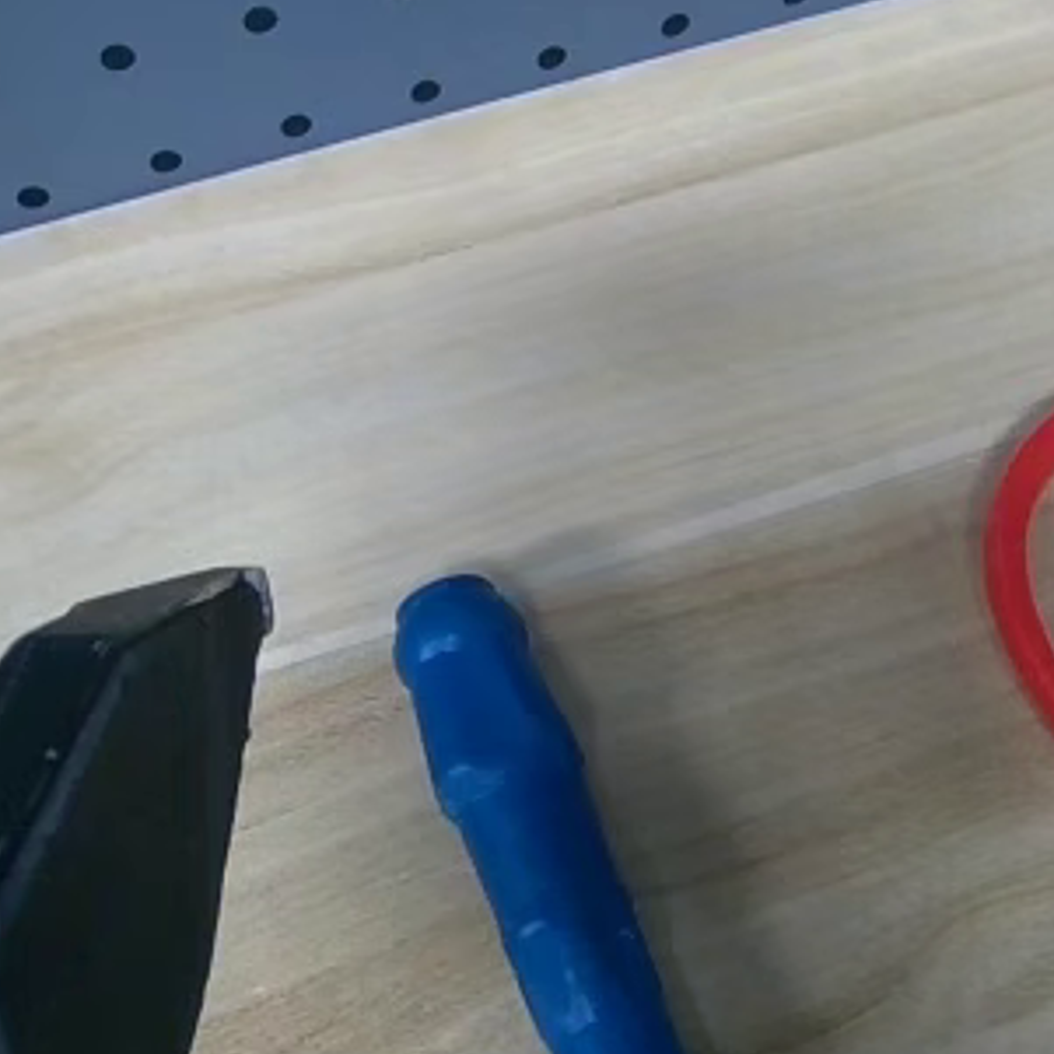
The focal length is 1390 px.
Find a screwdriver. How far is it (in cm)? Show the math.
Location: (548, 894)
Opposite edges: (495, 927), (617, 875)
Apparent size = √((617 − 495)² + (927 − 875)²) = 133 px
Actual size ≈ 1.7 cm
Depth = focal length × actual size / apparent size = 1390 × 1.7 / 133 = 17.8 cm
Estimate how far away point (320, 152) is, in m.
0.26
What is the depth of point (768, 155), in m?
0.25
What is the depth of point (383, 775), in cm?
20.1
